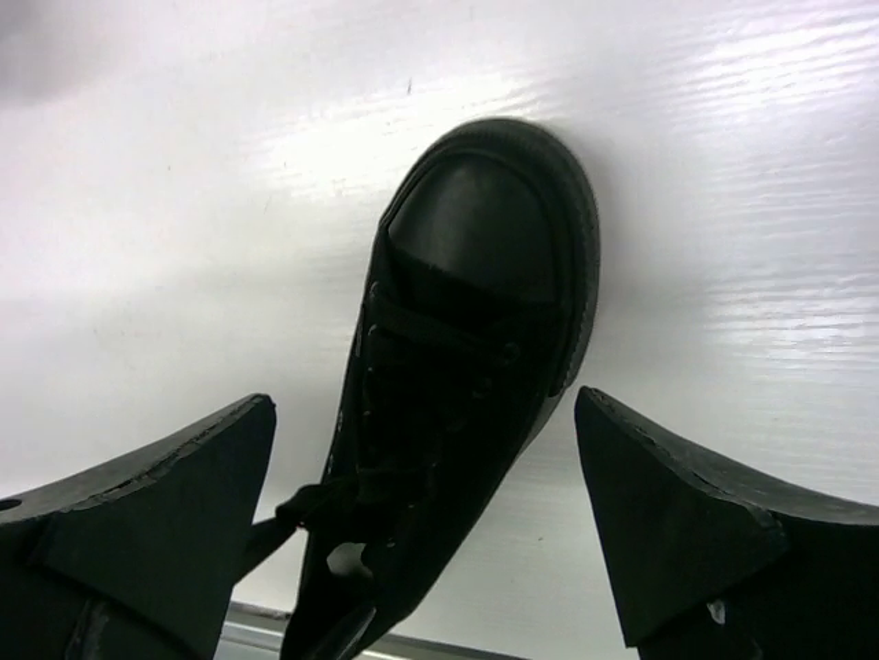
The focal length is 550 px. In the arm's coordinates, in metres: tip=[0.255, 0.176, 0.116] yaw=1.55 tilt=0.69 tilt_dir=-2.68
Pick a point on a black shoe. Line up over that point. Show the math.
Black shoe: pixel (477, 312)
Where the gripper would land: (473, 356)
Gap right in the picture ≈ 0.001 m
Gap up in the picture ≈ 0.016 m
Picture right, in the arm's axes = (cos(yaw), sin(yaw)) = (cos(1.55), sin(1.55)) = (0.021, 1.000)
Picture up, in the arm's axes = (-sin(yaw), cos(yaw)) = (-1.000, 0.021)
Move = gap right * picture right + gap up * picture up = 0.001 * (0.021, 1.000) + 0.016 * (-1.000, 0.021) = (-0.016, 0.001) m
Goal = tip + move = (0.255, 0.176) + (-0.016, 0.001) = (0.239, 0.177) m
Length of the move = sqrt((-0.016)^2 + 0.001^2) = 0.016 m
Lined up already (within 0.02 m)? 0.016 < 0.02, so yes
